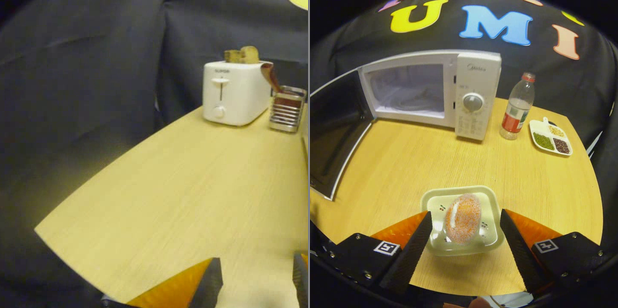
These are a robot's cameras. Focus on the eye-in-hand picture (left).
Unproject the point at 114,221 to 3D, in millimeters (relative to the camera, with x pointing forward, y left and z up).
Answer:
(283, 63, -101)

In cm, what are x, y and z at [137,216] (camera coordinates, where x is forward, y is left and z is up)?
(28.3, 2.8, -9.4)

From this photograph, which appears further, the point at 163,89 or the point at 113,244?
the point at 163,89

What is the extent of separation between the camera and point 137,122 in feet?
2.94

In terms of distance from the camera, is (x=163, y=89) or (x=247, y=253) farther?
(x=163, y=89)

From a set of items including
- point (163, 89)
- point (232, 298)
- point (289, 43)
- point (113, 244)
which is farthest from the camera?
point (163, 89)

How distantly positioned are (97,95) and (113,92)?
0.244 ft

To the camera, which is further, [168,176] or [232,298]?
[168,176]

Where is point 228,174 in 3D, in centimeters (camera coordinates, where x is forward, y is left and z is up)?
(32.2, -11.9, -3.8)

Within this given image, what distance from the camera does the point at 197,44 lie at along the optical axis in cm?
79.1

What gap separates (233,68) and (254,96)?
96 mm

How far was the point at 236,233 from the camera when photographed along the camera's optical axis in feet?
0.73

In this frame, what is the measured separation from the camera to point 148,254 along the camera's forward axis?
0.23 m

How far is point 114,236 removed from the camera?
0.26 metres

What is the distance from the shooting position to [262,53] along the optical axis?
66.3cm

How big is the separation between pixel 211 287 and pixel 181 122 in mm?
470

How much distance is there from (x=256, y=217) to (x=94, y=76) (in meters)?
0.72

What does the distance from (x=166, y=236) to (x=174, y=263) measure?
41 millimetres

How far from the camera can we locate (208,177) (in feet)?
1.07

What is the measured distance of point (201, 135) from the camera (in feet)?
1.50

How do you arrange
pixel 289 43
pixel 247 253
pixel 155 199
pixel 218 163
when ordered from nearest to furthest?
pixel 247 253 → pixel 155 199 → pixel 218 163 → pixel 289 43

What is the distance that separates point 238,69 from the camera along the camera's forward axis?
40.4cm

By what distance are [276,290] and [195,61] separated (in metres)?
0.92
